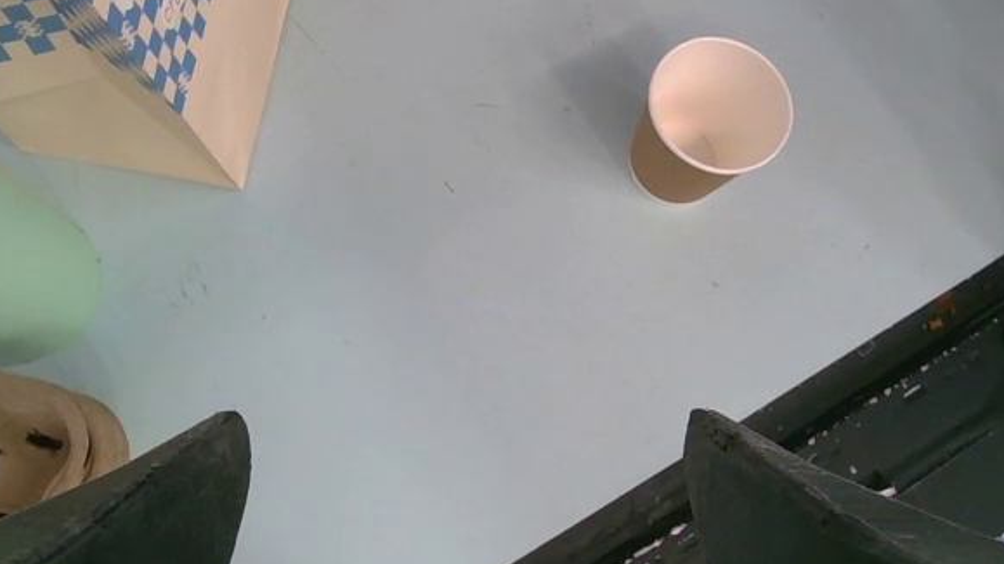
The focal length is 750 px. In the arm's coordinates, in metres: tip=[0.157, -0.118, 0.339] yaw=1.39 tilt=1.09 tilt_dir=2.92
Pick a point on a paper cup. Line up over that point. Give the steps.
Paper cup: at (711, 134)
Going straight down, the gripper lands at: (435, 469)
Offset right in the image ≈ 0.191 m
Offset up in the image ≈ 0.228 m
Image right, in the arm's axes = (cos(yaw), sin(yaw)) = (cos(1.39), sin(1.39)) = (0.180, 0.984)
Image up, in the arm's axes = (-sin(yaw), cos(yaw)) = (-0.984, 0.180)
Move = offset right * image right + offset up * image up = 0.191 * (0.180, 0.984) + 0.228 * (-0.984, 0.180) = (-0.190, 0.229) m
Target = tip + move = (0.157, -0.118) + (-0.190, 0.229) = (-0.033, 0.111) m
Length of the move = sqrt((-0.190)^2 + 0.229^2) = 0.298 m
Lined up before the move (within 0.02 m)? 0.298 >= 0.02, so no
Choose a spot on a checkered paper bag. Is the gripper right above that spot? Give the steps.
Checkered paper bag: at (104, 19)
Going straight down, the gripper lands at: (435, 469)
Offset right in the image ≈ -0.149 m
Offset up in the image ≈ 0.189 m
Image right, in the arm's axes = (cos(yaw), sin(yaw)) = (cos(1.39), sin(1.39)) = (0.180, 0.984)
Image up, in the arm's axes = (-sin(yaw), cos(yaw)) = (-0.984, 0.180)
Move = offset right * image right + offset up * image up = -0.149 * (0.180, 0.984) + 0.189 * (-0.984, 0.180) = (-0.213, -0.113) m
Target = tip + move = (0.157, -0.118) + (-0.213, -0.113) = (-0.056, -0.231) m
Length of the move = sqrt((-0.213)^2 + (-0.113)^2) = 0.241 m
Lined up (within 0.02 m)? 0.241 >= 0.02, so no
